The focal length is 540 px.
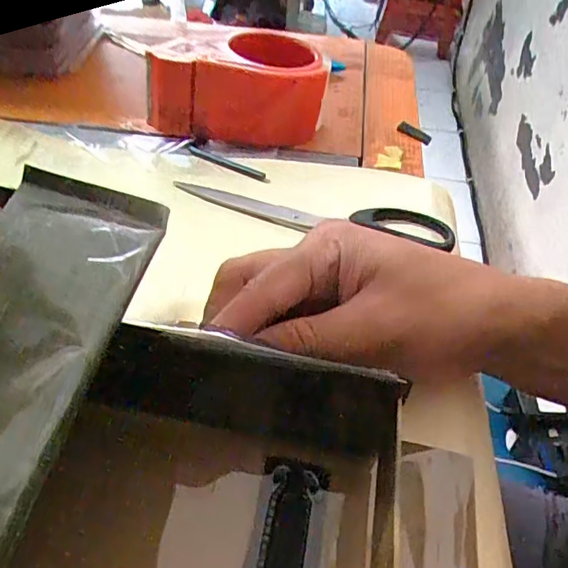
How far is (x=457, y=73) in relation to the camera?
7.851ft

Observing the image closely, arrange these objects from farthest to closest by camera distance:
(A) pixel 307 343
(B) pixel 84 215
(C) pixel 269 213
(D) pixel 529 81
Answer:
(D) pixel 529 81 > (C) pixel 269 213 > (A) pixel 307 343 > (B) pixel 84 215

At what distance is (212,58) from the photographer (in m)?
0.395

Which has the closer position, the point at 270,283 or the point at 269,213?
the point at 270,283

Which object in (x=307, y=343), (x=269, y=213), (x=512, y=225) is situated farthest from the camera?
(x=512, y=225)

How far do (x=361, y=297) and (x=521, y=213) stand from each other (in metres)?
1.216

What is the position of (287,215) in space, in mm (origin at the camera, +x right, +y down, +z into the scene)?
(2, -47, 367)

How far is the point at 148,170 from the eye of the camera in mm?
407

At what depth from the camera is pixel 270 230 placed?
0.377 m

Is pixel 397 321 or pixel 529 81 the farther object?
pixel 529 81

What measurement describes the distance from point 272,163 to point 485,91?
1.842 meters

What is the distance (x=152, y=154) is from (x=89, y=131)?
64mm

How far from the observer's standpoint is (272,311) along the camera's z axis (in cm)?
23.9

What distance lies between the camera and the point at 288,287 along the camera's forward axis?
243 mm

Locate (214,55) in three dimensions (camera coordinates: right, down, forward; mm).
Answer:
(-51, -167, 397)

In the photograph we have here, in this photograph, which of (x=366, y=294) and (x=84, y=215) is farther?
(x=366, y=294)

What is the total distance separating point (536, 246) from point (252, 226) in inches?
45.10

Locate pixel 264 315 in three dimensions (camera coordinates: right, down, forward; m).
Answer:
(-0.008, 0.014, 0.239)

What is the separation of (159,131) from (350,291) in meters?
0.264

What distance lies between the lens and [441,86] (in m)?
2.359

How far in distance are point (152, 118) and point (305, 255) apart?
0.802 feet

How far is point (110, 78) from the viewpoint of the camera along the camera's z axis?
0.520 m

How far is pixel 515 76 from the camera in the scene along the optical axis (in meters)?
1.551
